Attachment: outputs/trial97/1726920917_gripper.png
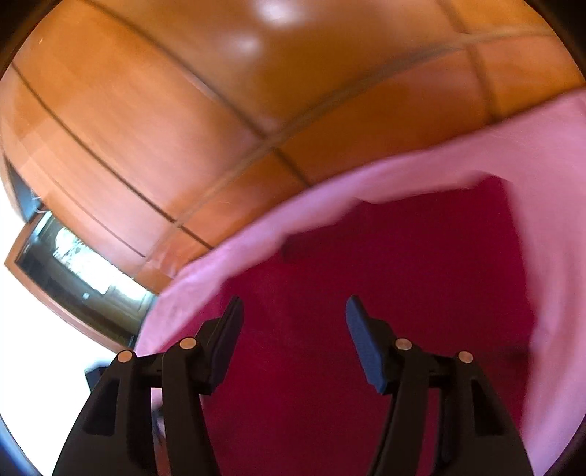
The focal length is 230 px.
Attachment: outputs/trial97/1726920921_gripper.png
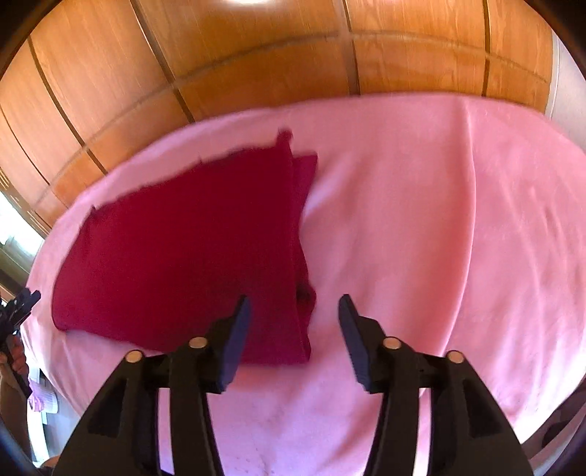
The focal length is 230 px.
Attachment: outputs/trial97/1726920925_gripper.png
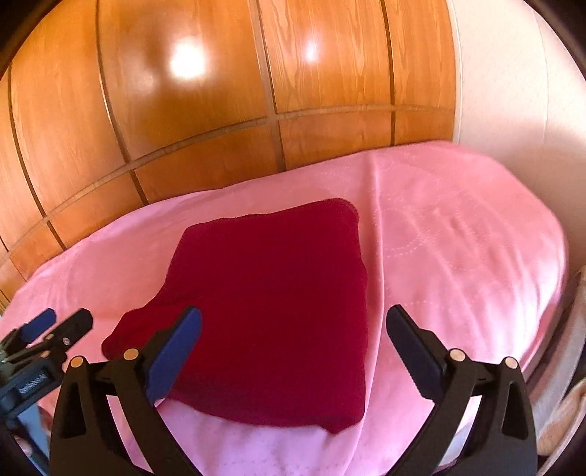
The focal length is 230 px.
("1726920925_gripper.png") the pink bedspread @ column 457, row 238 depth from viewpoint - 0.293 m
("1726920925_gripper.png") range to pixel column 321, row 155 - 0.589 m
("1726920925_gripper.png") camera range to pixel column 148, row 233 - 0.431 m
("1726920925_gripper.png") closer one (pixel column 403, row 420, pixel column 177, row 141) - pixel column 403, row 420
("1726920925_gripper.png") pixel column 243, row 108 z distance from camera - 0.458 m
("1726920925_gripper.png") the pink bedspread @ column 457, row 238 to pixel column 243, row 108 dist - 0.520 m
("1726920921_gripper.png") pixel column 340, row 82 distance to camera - 0.375 m
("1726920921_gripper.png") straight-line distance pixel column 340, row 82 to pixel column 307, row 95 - 0.076 m
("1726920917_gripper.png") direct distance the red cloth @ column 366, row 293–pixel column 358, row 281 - 0.018 m
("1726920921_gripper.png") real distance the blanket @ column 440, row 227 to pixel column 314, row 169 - 0.142 m
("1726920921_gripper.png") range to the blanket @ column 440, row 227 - 0.170 m
